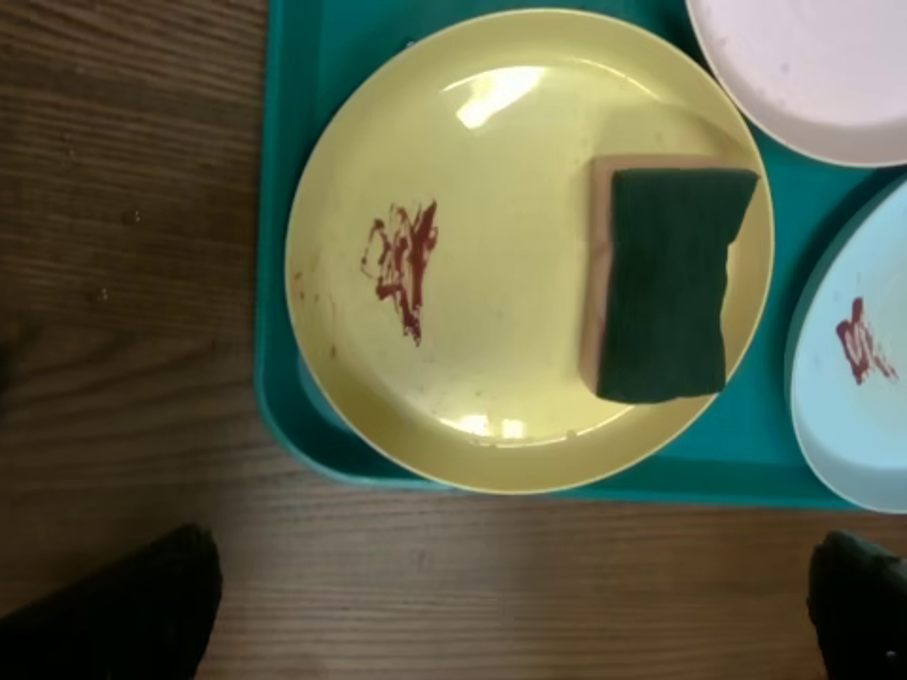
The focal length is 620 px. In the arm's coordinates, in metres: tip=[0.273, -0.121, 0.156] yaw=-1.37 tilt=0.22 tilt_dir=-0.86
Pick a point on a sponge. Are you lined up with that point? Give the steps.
Sponge: at (671, 199)
Going straight down, the gripper lands at: (436, 288)
Gap right in the picture: about 0.081 m
Gap up in the picture: about 0.038 m
Picture right, in the arm's axes = (cos(yaw), sin(yaw)) = (cos(-1.37), sin(-1.37)) = (0.199, -0.980)
Picture up, in the arm's axes = (-sin(yaw), cos(yaw)) = (0.980, 0.199)
Move = gap right * picture right + gap up * picture up = 0.081 * (0.199, -0.980) + 0.038 * (0.980, 0.199) = (0.053, -0.072) m
New position = tip + move = (0.273, -0.121) + (0.053, -0.072) = (0.326, -0.193) m
Length of the move = sqrt(0.053^2 + (-0.072)^2) = 0.089 m
Lined up (within 0.02 m)? 0.089 >= 0.02, so no
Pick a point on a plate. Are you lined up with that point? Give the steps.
Plate: at (533, 91)
Going straight down, the gripper lands at: (436, 288)
Gap right in the picture: about 0.037 m
Gap up in the picture: about 0.073 m
Picture right, in the arm's axes = (cos(yaw), sin(yaw)) = (cos(-1.37), sin(-1.37)) = (0.199, -0.980)
Picture up, in the arm's axes = (-sin(yaw), cos(yaw)) = (0.980, 0.199)
Move = gap right * picture right + gap up * picture up = 0.037 * (0.199, -0.980) + 0.073 * (0.980, 0.199) = (0.079, -0.022) m
New position = tip + move = (0.273, -0.121) + (0.079, -0.022) = (0.352, -0.143) m
Length of the move = sqrt(0.079^2 + (-0.022)^2) = 0.082 m
Lined up (within 0.02 m)? 0.082 >= 0.02, so no
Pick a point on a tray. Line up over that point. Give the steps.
Tray: at (734, 463)
Going straight down, the gripper lands at: (436, 288)
Gap right in the picture: about 0.144 m
Gap up in the picture: about -0.096 m
Picture right, in the arm's axes = (cos(yaw), sin(yaw)) = (cos(-1.37), sin(-1.37)) = (0.199, -0.980)
Picture up, in the arm's axes = (-sin(yaw), cos(yaw)) = (0.980, 0.199)
Move = gap right * picture right + gap up * picture up = 0.144 * (0.199, -0.980) + (-0.096) * (0.980, 0.199) = (-0.065, -0.160) m
New position = tip + move = (0.273, -0.121) + (-0.065, -0.160) = (0.208, -0.281) m
Length of the move = sqrt((-0.065)^2 + (-0.160)^2) = 0.173 m
Lined up before the move (within 0.02 m)? 0.173 >= 0.02, so no
